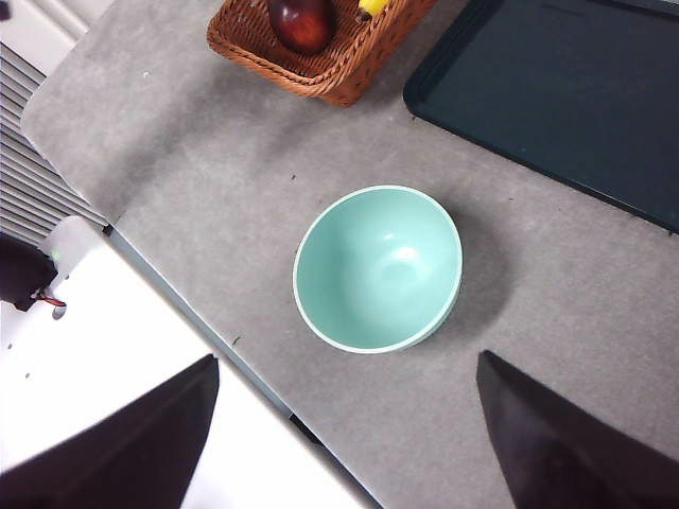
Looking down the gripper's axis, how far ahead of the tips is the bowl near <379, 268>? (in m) 0.241m.
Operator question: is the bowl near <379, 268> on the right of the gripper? Yes.
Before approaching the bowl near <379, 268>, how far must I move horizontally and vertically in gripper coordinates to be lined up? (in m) Right 0.024m and down 0.075m.
